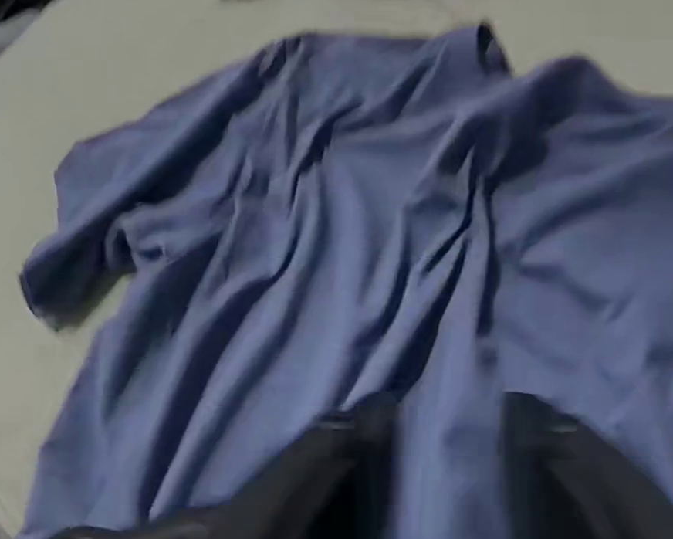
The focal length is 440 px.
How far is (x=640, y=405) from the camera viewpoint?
14.4 centimetres

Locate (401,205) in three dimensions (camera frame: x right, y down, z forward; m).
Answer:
(0.031, -0.031, 0.208)

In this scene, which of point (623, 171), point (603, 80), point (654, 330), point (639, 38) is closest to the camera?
point (654, 330)

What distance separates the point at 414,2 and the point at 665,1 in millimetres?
224

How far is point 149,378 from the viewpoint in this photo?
20.9cm

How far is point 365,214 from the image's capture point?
0.701 ft

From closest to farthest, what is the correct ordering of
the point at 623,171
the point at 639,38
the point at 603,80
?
the point at 623,171
the point at 603,80
the point at 639,38

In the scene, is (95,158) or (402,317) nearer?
(402,317)

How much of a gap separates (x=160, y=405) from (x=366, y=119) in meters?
0.18

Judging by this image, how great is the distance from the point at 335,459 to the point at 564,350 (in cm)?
12.7

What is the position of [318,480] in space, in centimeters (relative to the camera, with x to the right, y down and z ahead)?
(-0.5, 4.0, 7.9)

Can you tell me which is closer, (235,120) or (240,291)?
(240,291)

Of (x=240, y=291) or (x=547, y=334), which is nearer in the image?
(x=547, y=334)

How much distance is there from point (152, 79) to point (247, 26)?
0.294 ft

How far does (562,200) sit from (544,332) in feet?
0.22

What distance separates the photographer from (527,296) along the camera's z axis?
0.612ft

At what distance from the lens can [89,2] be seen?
0.44m

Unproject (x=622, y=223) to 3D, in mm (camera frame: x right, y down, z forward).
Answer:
(138, -20, 181)

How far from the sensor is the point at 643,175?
17.9 centimetres

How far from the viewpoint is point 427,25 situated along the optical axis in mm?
282

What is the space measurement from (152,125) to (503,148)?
226mm

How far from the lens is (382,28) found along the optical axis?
289 mm

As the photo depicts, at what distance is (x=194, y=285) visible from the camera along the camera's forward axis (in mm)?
224
